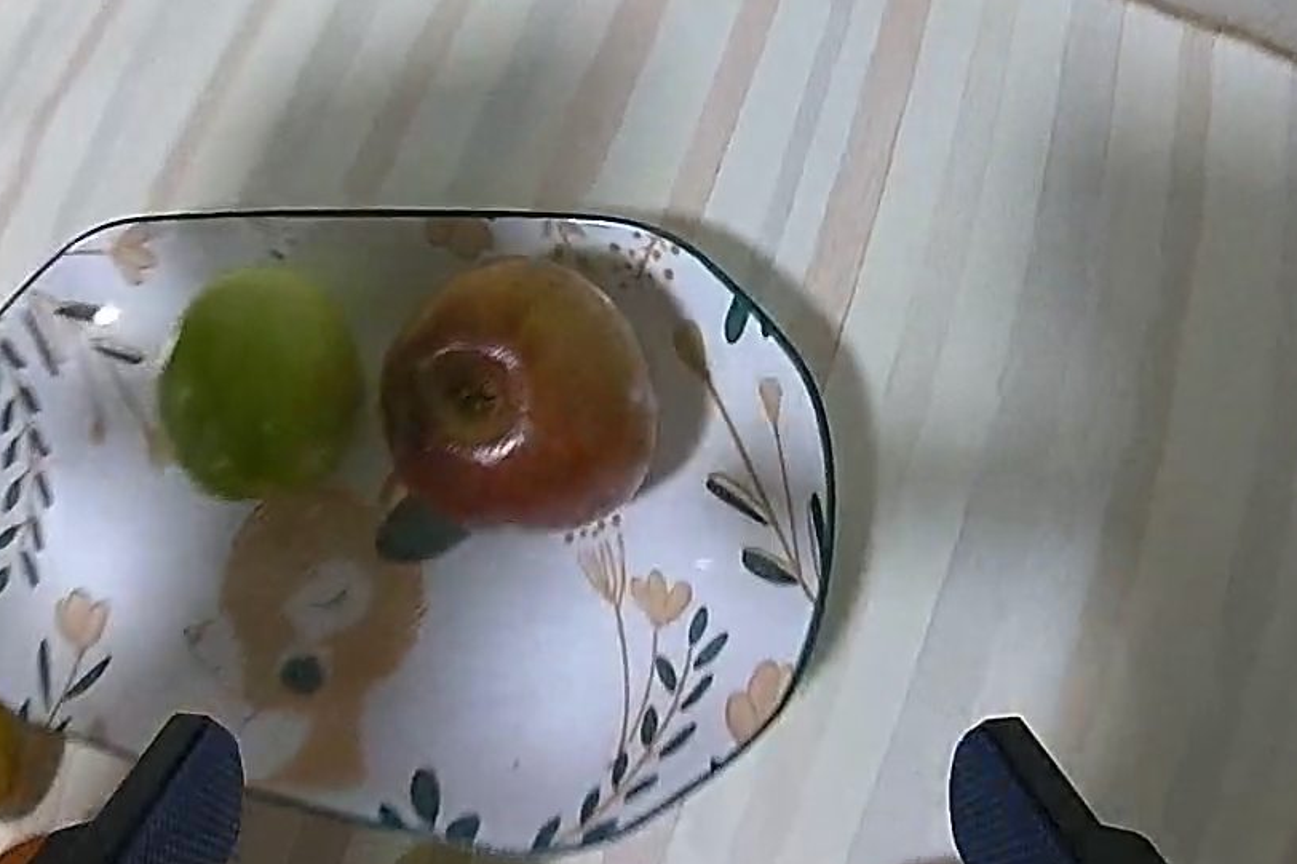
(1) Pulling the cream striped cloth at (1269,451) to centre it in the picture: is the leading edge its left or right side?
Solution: Left.
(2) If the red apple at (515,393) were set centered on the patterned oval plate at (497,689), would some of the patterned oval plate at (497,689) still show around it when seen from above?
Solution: Yes.
